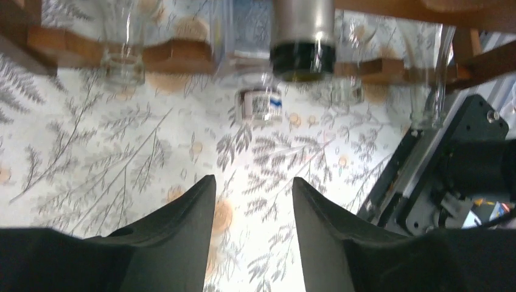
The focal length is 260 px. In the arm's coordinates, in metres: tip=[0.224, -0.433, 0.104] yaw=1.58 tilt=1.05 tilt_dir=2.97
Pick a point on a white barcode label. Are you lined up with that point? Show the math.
White barcode label: pixel (258, 105)
Spot straight below the gripper: (227, 184)
Gap right in the picture ≈ 0.006 m
Gap up in the picture ≈ 0.051 m
Picture right, in the arm's axes = (cos(yaw), sin(yaw)) = (cos(1.58), sin(1.58)) = (-0.009, 1.000)
Picture up, in the arm's axes = (-sin(yaw), cos(yaw)) = (-1.000, -0.009)
Move = gap right × picture right + gap up × picture up = 0.006 × (-0.009, 1.000) + 0.051 × (-1.000, -0.009) = (-0.051, 0.006) m
Target = tip + move = (0.224, -0.433) + (-0.051, 0.006) = (0.173, -0.427) m
Length of the move = √((-0.051)² + 0.006²) = 0.051 m
Lined up (within 0.02 m)? 0.051 ≥ 0.02, so no
